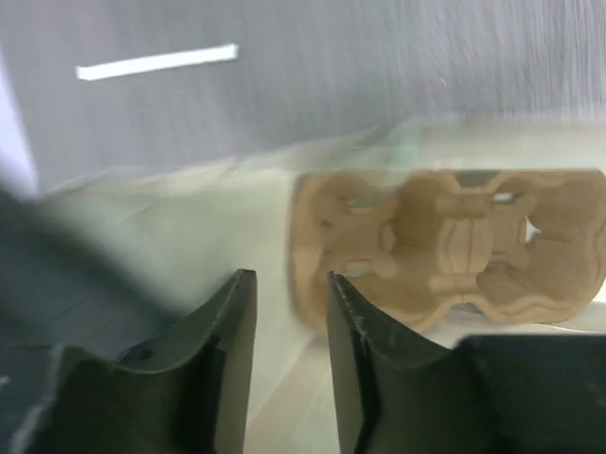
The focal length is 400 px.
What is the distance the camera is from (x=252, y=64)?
1.223 ft

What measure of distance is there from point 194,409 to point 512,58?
0.307 metres

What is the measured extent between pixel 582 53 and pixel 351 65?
0.161 m

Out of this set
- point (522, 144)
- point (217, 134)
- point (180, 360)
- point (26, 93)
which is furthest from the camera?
point (26, 93)

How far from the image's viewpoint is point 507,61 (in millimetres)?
280

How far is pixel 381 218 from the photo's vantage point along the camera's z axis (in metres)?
0.268

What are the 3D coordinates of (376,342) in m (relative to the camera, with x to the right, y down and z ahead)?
(0.015, 0.024, 0.081)

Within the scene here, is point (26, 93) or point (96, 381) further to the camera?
point (26, 93)

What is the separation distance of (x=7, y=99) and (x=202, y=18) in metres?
0.379

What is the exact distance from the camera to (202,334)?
3.38 inches

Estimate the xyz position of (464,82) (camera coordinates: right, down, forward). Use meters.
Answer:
(0.120, -0.108, 0.295)

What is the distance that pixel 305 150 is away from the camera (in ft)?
1.206

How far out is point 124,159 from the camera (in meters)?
0.485

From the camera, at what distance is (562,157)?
278 millimetres

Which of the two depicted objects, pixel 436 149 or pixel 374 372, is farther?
pixel 436 149

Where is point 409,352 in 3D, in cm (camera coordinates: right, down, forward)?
(2.0, 2.4, 7.4)

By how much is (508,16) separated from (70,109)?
0.504 meters

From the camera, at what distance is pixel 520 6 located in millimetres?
269

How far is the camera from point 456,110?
0.991ft

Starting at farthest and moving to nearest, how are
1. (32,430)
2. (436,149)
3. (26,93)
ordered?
(26,93)
(436,149)
(32,430)

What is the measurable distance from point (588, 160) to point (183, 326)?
295 mm

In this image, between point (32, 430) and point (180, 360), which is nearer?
point (32, 430)

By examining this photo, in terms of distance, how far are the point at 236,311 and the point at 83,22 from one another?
1.650 feet
